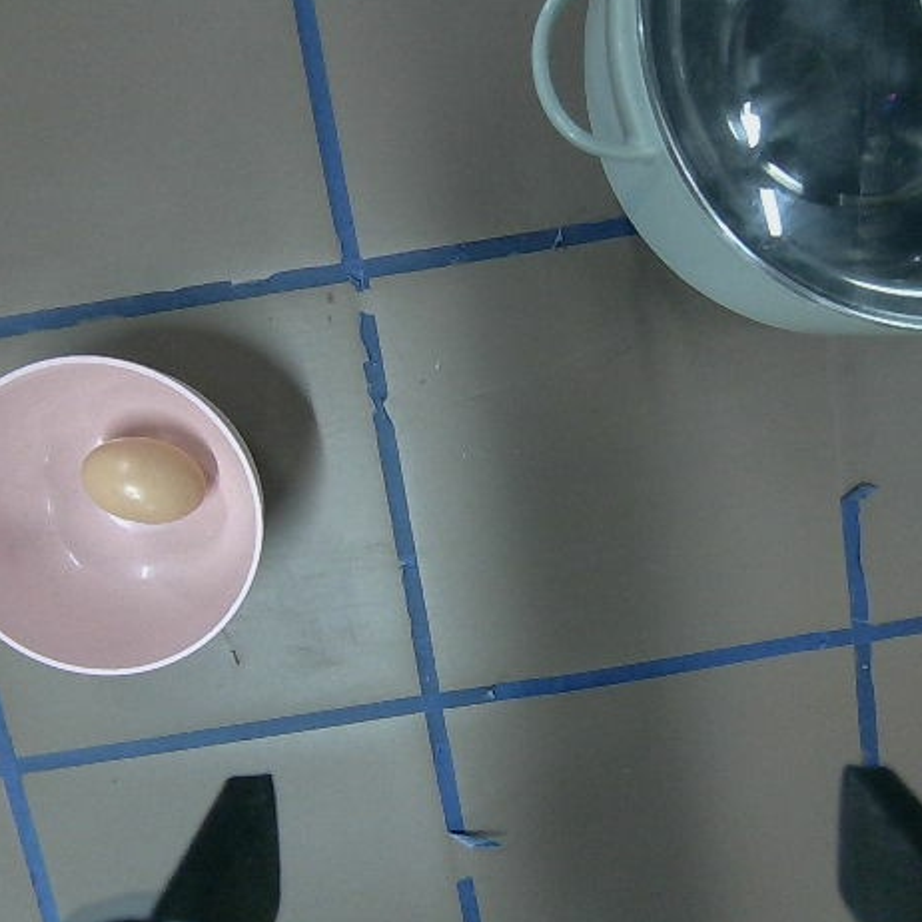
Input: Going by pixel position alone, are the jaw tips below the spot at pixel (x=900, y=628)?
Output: yes
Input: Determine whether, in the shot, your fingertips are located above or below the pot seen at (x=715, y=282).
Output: below
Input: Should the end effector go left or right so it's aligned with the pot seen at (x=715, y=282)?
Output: right
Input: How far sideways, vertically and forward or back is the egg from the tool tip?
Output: 17.6 centimetres to the left, then 1.9 centimetres up, then 29.5 centimetres forward
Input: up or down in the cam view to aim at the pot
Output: up
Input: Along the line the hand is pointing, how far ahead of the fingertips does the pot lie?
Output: 23.1 centimetres
